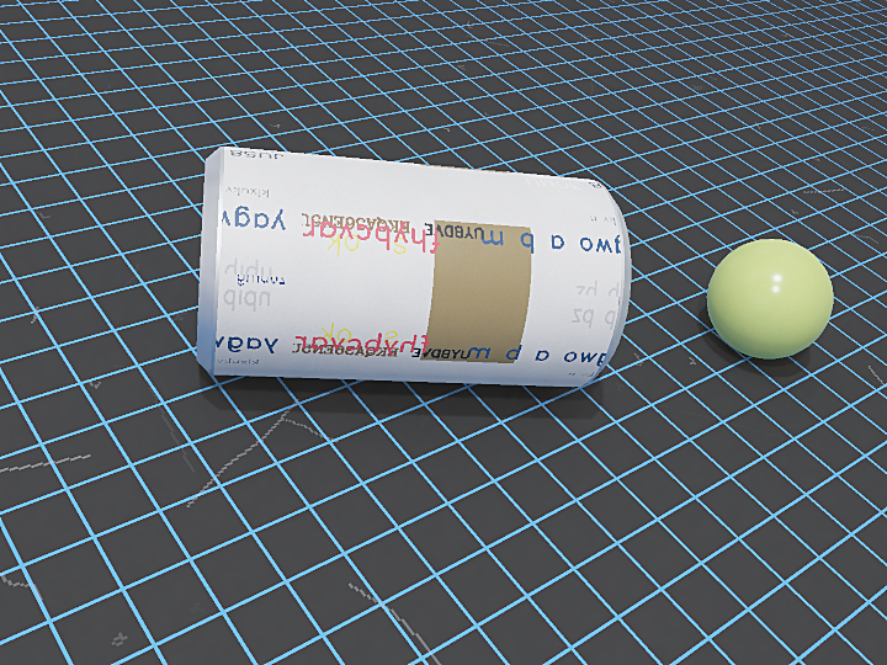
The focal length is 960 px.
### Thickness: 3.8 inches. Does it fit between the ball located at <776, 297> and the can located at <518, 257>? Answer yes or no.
no

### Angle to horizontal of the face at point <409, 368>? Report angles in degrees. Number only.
70

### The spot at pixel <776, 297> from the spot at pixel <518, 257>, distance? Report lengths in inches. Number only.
4.2

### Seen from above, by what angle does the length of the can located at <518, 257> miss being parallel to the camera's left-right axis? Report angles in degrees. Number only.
9

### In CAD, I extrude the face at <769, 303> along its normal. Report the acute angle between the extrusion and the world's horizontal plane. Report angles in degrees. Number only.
27

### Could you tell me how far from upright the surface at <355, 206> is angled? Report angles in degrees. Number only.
68

